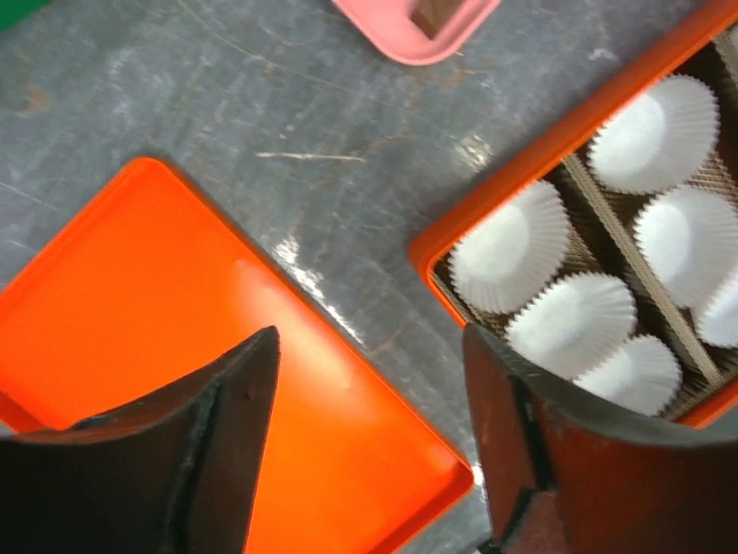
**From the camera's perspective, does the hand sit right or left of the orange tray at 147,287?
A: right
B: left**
A

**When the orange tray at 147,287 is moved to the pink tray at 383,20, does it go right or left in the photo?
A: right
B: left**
A

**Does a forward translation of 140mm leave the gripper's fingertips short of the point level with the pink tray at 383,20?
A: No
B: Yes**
B

